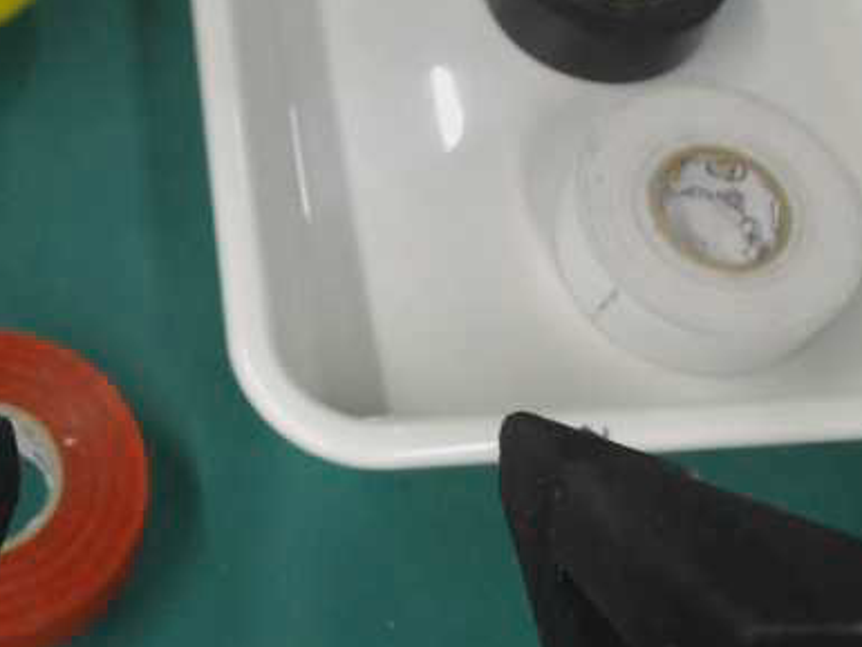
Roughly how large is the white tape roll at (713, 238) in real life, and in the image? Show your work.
Real size ≈ 7.3 cm
Edge pixels: (579, 168), (845, 301)
Size in pixels = sqrt((845 - 579)^2 + (301 - 168)^2) = 297 px
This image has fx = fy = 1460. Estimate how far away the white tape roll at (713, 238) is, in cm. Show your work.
Distance from the camera = focal length * real size / size in pixels = 1460 * 7.3 / 297 = 35.9 cm
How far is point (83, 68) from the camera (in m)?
0.39
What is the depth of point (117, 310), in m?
0.36
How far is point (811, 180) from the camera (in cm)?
37.4
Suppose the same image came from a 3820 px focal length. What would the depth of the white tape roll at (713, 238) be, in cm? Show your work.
Distance from the camera = focal length * real size / size in pixels = 3820 * 7.3 / 297 = 93.9 cm
